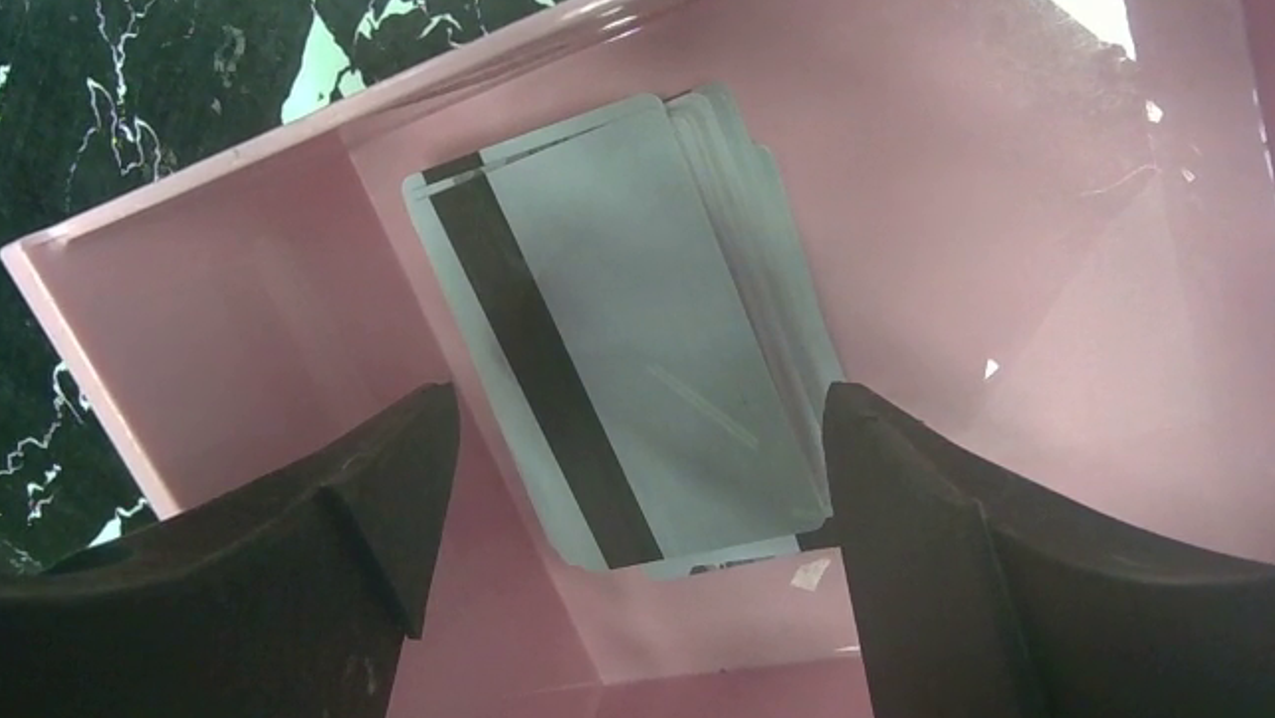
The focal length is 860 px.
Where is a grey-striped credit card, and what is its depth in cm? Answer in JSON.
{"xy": [609, 239], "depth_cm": 15.6}
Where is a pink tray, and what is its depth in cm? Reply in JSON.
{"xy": [978, 32], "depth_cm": 14.4}
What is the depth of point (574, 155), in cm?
15.3
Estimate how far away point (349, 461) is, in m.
0.104
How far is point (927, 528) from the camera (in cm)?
9.3
